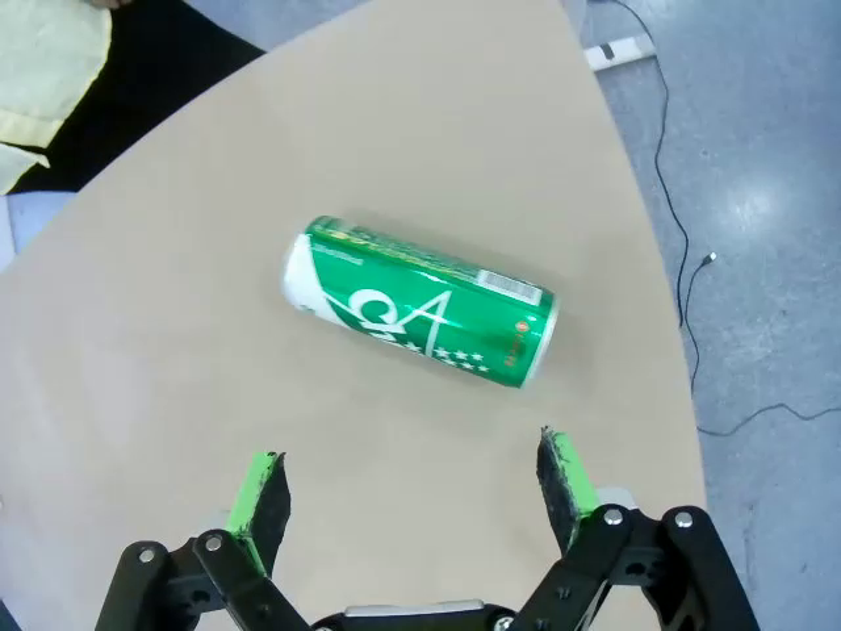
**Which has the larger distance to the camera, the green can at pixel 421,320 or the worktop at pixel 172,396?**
The worktop

